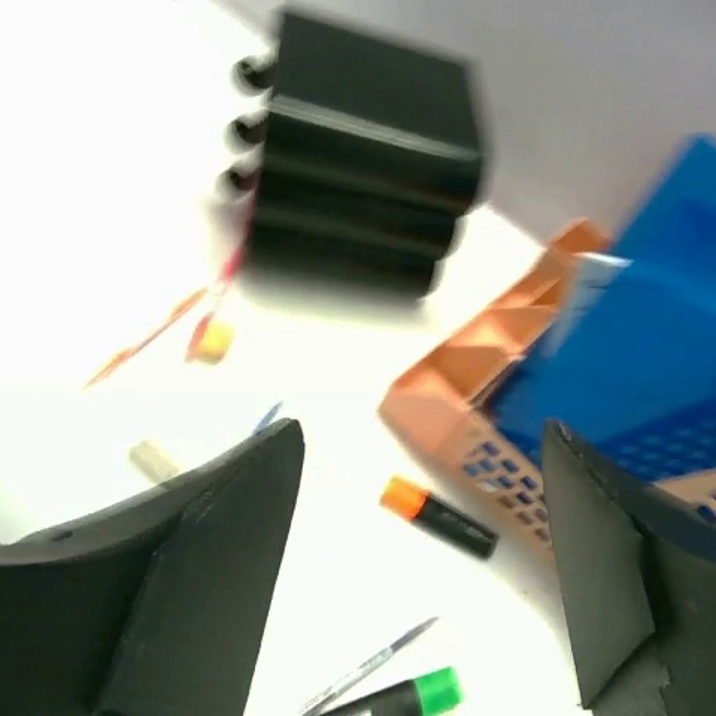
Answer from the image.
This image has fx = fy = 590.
**Question:** Swinging the camera to the right, is the yellow eraser lost from view later or earlier than the middle of the current shot?
**Answer:** Earlier

**Question:** If a hand at the photo's centre retreats from the yellow eraser, does it go left or right?
**Answer:** Right

